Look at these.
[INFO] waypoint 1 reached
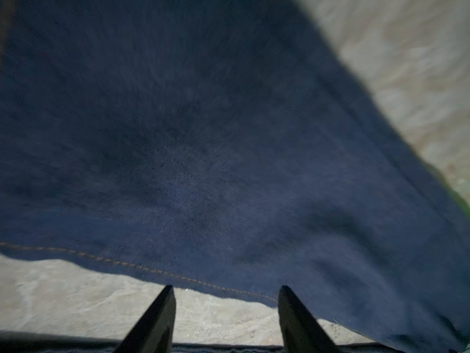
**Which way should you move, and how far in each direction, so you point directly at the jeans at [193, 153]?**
left: 0.015 m, then up: 0.056 m

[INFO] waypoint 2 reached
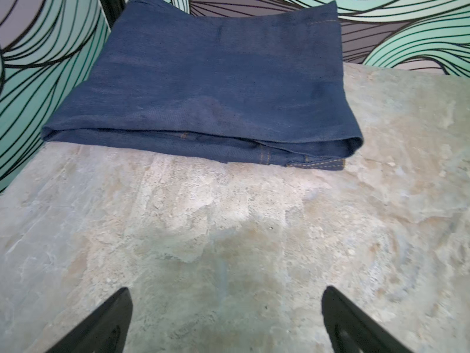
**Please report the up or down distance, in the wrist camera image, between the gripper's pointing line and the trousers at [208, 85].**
up: 0.077 m

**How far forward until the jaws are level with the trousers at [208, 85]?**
0.218 m

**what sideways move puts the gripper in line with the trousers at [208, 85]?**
left: 0.020 m

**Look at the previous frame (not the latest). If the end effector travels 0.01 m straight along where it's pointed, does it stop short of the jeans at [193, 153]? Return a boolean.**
true

